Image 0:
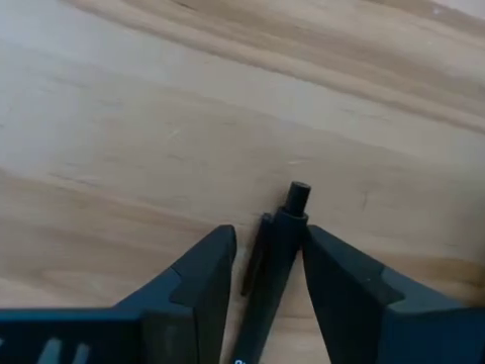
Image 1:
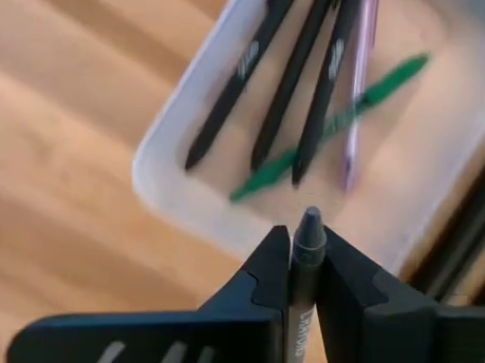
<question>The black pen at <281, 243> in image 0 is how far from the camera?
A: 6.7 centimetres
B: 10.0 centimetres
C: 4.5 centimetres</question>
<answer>B: 10.0 centimetres</answer>
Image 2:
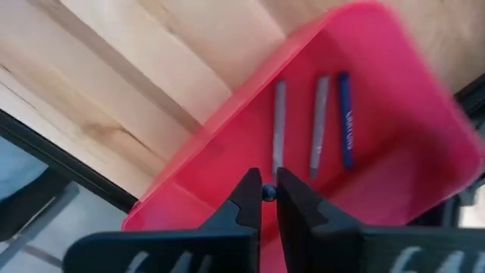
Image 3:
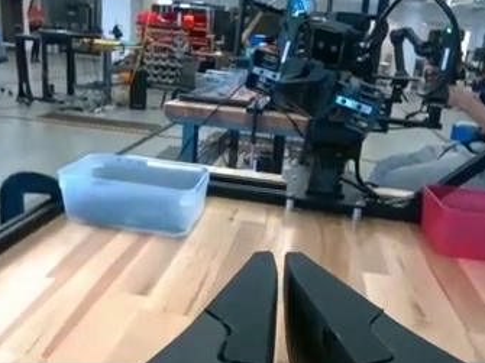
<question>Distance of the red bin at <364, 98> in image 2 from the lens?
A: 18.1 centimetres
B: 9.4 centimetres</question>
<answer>A: 18.1 centimetres</answer>
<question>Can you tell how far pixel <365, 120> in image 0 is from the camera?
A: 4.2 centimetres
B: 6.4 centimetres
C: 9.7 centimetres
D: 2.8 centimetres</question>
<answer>C: 9.7 centimetres</answer>
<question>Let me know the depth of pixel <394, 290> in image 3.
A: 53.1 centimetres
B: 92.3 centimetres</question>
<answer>A: 53.1 centimetres</answer>
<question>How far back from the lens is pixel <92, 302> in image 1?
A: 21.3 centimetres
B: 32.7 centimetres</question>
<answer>A: 21.3 centimetres</answer>
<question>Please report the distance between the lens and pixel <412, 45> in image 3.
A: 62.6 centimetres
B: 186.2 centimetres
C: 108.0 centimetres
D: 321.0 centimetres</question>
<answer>A: 62.6 centimetres</answer>
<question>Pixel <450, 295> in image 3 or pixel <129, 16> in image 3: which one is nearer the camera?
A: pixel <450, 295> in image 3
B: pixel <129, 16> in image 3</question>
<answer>A: pixel <450, 295> in image 3</answer>
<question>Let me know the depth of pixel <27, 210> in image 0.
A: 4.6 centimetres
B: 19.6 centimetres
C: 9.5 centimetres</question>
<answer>C: 9.5 centimetres</answer>
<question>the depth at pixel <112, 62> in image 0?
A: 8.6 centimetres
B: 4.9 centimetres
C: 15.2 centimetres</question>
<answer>A: 8.6 centimetres</answer>
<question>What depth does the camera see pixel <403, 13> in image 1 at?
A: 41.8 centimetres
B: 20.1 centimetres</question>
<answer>B: 20.1 centimetres</answer>
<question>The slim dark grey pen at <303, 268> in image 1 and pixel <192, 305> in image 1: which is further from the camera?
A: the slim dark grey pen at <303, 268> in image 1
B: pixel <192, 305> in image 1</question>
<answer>B: pixel <192, 305> in image 1</answer>
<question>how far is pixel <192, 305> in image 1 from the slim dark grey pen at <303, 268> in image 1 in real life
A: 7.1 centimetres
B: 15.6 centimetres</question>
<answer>B: 15.6 centimetres</answer>
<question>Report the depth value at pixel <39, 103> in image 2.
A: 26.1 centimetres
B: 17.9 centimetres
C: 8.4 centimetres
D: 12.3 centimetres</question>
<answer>B: 17.9 centimetres</answer>
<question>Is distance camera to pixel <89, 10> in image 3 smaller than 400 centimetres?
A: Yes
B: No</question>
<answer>B: No</answer>
